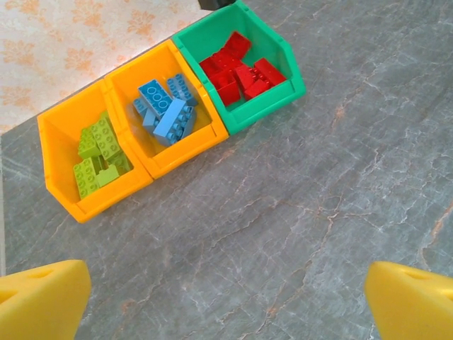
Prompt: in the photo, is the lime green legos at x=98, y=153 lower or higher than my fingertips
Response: higher

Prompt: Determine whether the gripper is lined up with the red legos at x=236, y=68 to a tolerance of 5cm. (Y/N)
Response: Y

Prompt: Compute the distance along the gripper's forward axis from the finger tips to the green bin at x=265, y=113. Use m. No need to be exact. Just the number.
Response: 0.31

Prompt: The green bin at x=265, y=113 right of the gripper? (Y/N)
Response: Y

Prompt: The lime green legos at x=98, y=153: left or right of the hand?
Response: left

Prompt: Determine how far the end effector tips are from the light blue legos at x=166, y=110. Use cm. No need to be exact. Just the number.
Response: 34

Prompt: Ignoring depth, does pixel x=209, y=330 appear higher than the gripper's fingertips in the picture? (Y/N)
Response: N

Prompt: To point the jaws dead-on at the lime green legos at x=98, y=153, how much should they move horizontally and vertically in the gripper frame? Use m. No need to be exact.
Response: left: 0.20; down: 0.09

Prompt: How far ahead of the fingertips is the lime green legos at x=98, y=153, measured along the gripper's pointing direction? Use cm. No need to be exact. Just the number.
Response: 33

